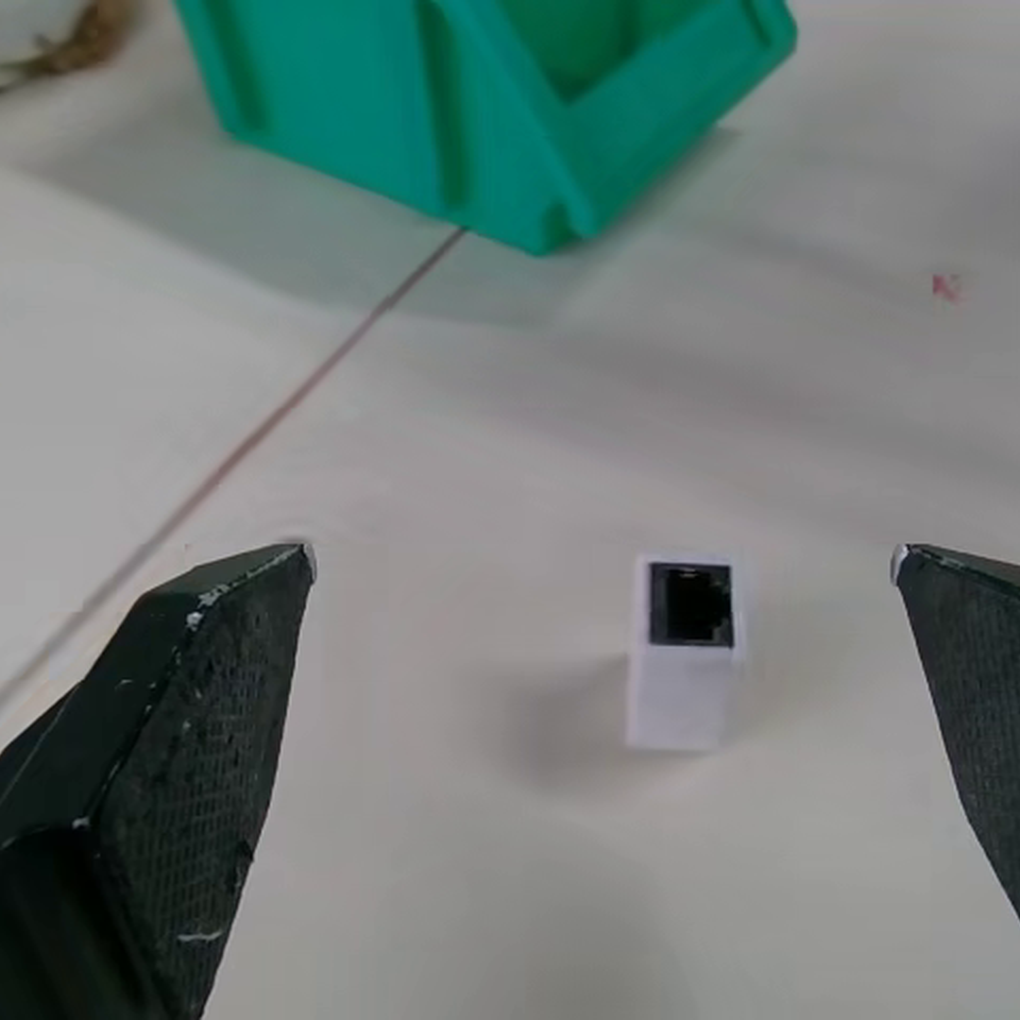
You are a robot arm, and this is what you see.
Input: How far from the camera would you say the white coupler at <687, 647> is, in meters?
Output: Approximately 0.125 meters.
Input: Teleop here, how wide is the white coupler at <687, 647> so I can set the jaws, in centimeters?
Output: I'd estimate 1.7 centimeters.
